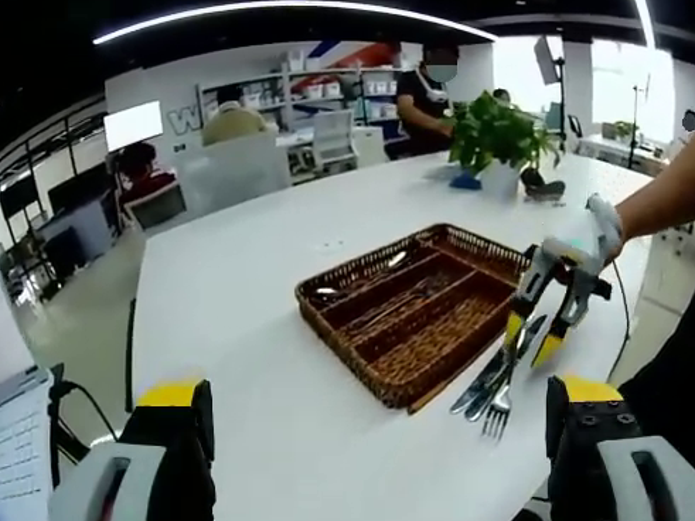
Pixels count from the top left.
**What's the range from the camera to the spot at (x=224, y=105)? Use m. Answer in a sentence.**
The spot at (x=224, y=105) has a depth from the camera of 1.989 meters.

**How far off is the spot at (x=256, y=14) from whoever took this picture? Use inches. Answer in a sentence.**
The spot at (x=256, y=14) lies at roughly 134.8 inches from the camera.

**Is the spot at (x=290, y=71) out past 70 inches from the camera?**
yes

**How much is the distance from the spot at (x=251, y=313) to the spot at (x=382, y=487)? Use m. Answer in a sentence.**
The direct distance between the spot at (x=251, y=313) and the spot at (x=382, y=487) works out to 0.359 meters.

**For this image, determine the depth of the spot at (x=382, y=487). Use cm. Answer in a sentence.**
The spot at (x=382, y=487) appears at a camera distance of 22.7 centimeters.

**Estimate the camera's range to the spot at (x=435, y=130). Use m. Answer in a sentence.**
From the viewpoint of this photo, the spot at (x=435, y=130) is 1.502 meters away.

